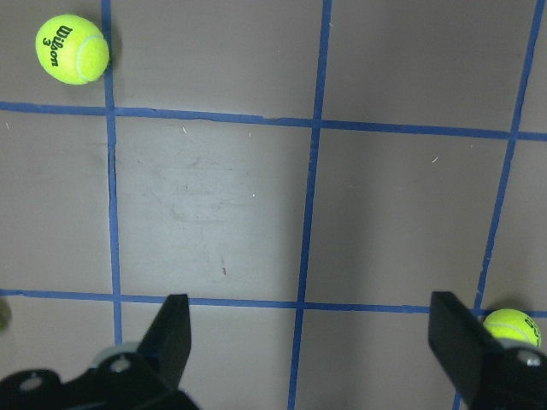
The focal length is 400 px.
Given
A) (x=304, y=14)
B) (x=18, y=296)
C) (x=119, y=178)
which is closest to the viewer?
(x=304, y=14)

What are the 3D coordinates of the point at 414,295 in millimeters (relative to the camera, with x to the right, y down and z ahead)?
(179, 122, 531)

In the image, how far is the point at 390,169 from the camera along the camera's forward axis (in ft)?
1.60

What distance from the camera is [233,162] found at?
477mm

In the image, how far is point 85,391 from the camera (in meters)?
0.10

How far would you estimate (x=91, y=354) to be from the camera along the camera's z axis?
535 mm

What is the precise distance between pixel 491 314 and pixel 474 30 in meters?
0.35

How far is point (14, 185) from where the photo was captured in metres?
0.47

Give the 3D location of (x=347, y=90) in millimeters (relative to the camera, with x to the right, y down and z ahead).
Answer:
(77, -130, 461)

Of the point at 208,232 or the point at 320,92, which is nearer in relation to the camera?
the point at 320,92

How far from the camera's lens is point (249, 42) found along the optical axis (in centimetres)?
44.4

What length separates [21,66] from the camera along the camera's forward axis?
1.446ft

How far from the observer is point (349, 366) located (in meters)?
0.56

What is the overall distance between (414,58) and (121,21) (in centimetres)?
32.8

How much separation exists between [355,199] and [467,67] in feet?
0.65

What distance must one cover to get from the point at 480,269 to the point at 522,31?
29.3cm

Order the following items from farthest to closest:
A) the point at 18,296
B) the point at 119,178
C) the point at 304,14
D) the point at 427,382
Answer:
the point at 427,382 → the point at 18,296 → the point at 119,178 → the point at 304,14

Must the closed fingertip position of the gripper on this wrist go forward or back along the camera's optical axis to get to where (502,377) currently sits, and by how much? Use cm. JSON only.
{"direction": "back", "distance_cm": 6.7}

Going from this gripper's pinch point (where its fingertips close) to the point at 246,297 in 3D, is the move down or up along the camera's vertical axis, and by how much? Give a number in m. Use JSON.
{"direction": "down", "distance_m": 0.084}

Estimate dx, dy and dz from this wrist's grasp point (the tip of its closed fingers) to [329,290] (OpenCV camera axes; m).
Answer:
(0.053, 0.076, 0.365)

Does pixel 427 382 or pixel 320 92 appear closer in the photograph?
pixel 320 92

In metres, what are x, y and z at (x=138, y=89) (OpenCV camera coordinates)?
(-0.160, -0.130, 0.452)

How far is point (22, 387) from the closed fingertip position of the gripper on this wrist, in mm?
98

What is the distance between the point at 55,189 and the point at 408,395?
1.791ft

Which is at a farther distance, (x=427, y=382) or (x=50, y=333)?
(x=427, y=382)

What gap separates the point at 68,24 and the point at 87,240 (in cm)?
24.8

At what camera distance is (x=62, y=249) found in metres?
0.50
